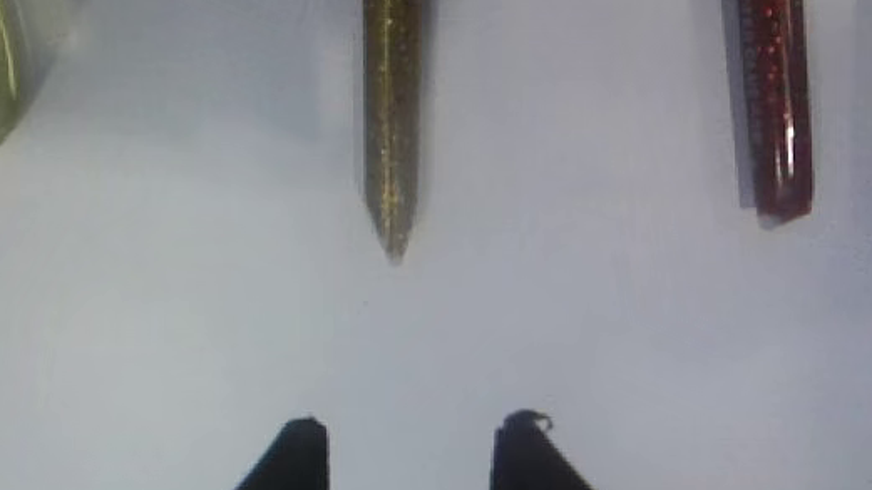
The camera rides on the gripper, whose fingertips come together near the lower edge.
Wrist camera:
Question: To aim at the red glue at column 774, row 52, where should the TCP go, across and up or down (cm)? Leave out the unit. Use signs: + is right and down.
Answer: [+8.8, -4.8]

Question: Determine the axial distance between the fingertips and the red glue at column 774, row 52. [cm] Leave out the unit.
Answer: 10.4

